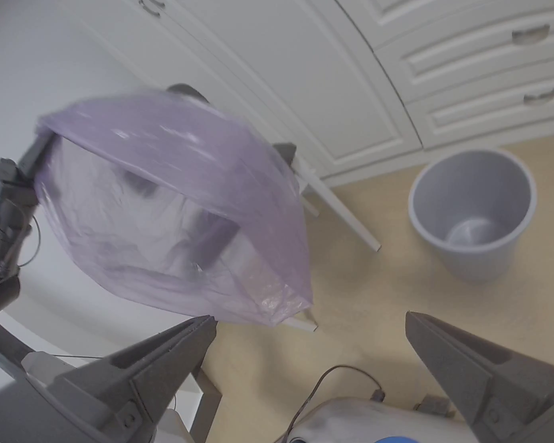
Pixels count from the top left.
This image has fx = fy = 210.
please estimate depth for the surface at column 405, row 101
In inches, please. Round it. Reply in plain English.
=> Approximately 18 inches.
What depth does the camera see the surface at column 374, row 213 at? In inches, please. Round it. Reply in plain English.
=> It's roughly 27 inches from the lens.
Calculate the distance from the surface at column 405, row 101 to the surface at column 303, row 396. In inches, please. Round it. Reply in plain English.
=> Roughly 37 inches.
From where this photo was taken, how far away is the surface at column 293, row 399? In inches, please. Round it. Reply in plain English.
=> Somewhere near 21 inches.
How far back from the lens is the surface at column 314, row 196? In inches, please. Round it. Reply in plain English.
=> Its depth is about 41 inches.
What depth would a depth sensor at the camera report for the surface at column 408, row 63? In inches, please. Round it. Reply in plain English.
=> Roughly 15 inches.
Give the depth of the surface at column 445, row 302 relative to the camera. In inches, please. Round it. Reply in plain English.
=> 15 inches or so.
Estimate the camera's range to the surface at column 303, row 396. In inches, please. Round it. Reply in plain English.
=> The depth is 20 inches.
